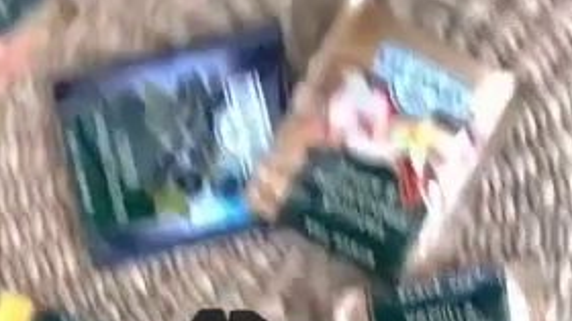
Question: what is distance of the spot at (x=146, y=35) to the camera
Give it in centimetres. No need to be exact.
Answer: 22 centimeters

Question: Find the distance between the spot at (x=423, y=80) and the camera. Give it in centimetres. No need to be exact.
Answer: 22 centimeters

Question: For this image, determine the depth of the spot at (x=103, y=291). Give it in centimetres. No need to be exact.
Answer: 20 centimeters

Question: What's the spatial distance between the spot at (x=103, y=291) and the spot at (x=427, y=148) (centimetres)? No need to be exact.
Answer: 11 centimeters

Question: Depth reading at the spot at (x=170, y=152) (centimetres)? No need to be exact.
Answer: 21 centimeters

